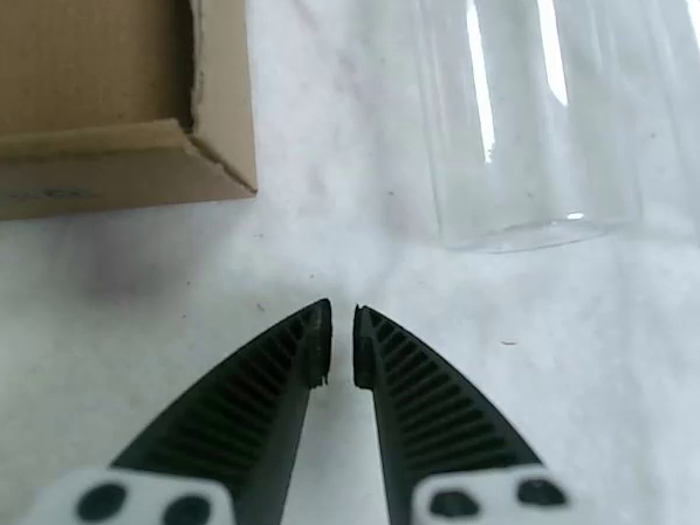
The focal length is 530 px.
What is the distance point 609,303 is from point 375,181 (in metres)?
0.092

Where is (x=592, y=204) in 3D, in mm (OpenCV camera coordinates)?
(88, -21, 189)

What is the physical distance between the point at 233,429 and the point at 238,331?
92 millimetres

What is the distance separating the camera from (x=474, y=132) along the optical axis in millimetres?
193

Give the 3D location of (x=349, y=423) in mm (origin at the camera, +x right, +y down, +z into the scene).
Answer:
(0, 55, 179)

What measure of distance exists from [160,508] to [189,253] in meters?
0.125

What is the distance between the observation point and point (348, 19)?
0.639 feet

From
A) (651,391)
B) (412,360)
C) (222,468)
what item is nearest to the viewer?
(222,468)

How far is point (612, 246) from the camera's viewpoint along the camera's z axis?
188 millimetres

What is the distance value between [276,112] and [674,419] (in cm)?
17.4

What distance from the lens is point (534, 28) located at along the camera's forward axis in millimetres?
193

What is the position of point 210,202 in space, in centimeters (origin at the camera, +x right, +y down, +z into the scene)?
(-4.9, -2.1, 18.8)

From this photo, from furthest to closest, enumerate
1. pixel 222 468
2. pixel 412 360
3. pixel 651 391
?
pixel 651 391, pixel 412 360, pixel 222 468

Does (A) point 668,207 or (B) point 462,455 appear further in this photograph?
(A) point 668,207

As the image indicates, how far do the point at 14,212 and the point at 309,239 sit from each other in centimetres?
9.3

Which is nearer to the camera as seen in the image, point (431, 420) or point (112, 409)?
point (431, 420)

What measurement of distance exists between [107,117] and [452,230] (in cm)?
11.6

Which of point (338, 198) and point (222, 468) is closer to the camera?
point (222, 468)

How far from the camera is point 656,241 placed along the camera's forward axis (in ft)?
0.621

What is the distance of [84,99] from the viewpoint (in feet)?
0.495

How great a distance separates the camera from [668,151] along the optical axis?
19.0 cm

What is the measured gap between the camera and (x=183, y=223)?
7.47 inches

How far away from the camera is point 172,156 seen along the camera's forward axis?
0.119m
